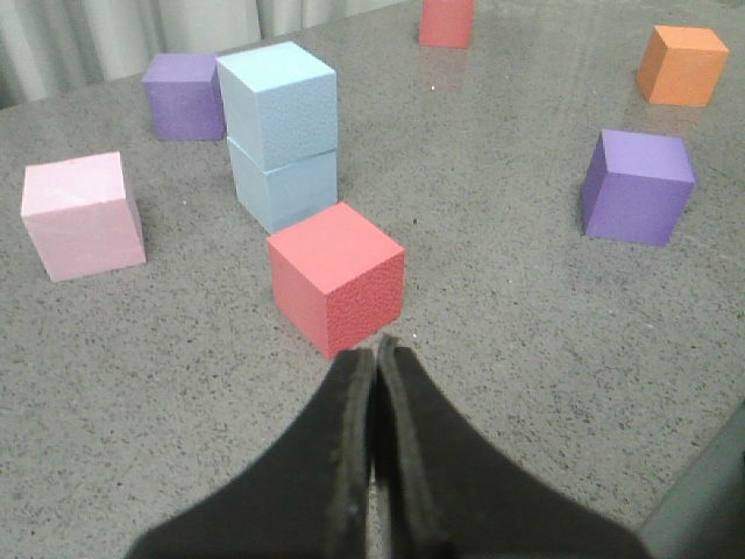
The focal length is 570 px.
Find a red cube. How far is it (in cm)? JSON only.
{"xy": [339, 292], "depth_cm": 31.9}
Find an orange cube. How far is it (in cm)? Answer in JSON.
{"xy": [683, 65], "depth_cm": 58.5}
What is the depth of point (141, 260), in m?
0.412
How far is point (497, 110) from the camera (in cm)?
59.8
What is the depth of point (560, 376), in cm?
34.7
